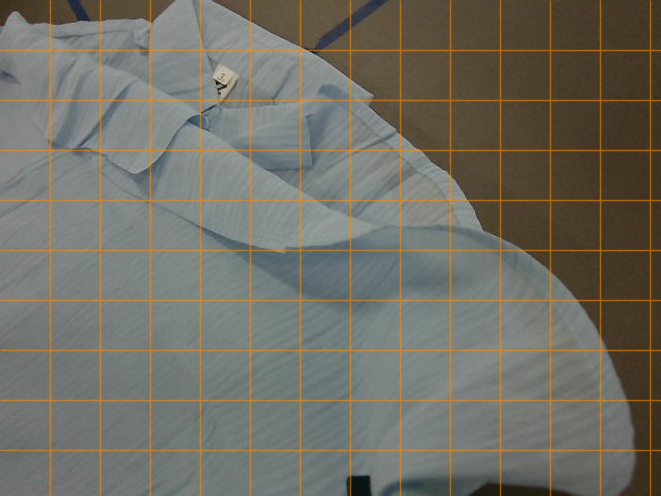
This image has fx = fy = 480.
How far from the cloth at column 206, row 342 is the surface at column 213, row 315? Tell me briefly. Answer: About 1.5 cm.
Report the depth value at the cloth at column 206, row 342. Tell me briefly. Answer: Roughly 26.5 cm.
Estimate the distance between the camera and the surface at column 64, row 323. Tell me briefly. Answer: It's 29.7 cm away.
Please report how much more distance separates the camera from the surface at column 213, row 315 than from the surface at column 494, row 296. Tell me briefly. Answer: The gap is 7.3 cm.
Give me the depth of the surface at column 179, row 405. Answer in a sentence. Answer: The camera is 25.6 cm from the surface at column 179, row 405.
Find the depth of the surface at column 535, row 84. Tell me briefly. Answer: Depth: 27.0 cm.
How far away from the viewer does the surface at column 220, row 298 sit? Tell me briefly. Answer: Looks like 27.2 cm.
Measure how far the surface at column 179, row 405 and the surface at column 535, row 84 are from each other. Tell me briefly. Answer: 26.5 cm
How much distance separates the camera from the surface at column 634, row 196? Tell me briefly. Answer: That's 23.3 cm.
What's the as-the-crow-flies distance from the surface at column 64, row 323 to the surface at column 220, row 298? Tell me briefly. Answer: I'd say 10.7 cm.
